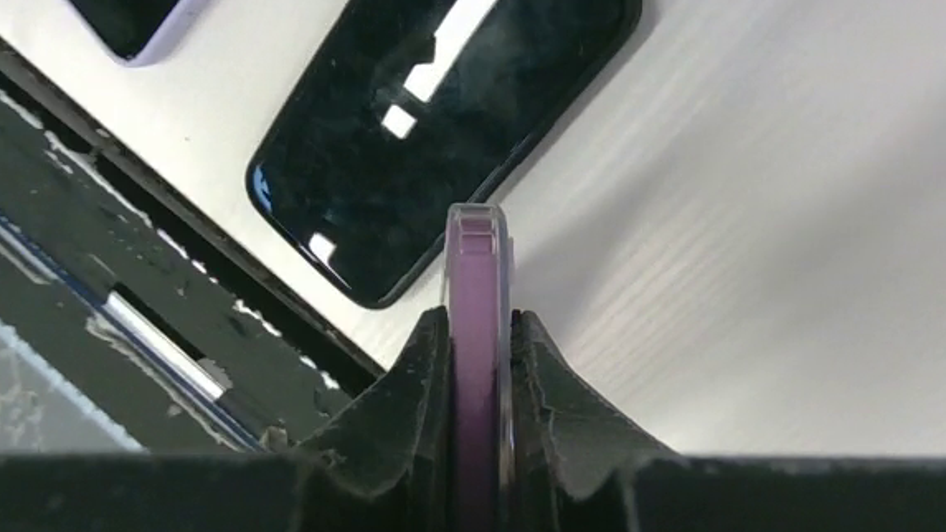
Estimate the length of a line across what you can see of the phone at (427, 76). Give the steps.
True size: about 7.5 cm
Opposite edges: (347, 7), (522, 158)
Apparent size = sqrt((522 - 347)^2 + (158 - 7)^2) = 231 px
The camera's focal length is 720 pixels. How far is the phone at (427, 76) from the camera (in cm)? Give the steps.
Depth = focal length * true size / apparent size = 720 * 7.5 / 231 = 23.4 cm
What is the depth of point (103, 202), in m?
0.309
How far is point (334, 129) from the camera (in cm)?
24.8
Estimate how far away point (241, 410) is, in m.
0.322
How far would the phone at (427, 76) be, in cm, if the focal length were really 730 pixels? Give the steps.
Depth = focal length * true size / apparent size = 730 * 7.5 / 231 = 23.7 cm
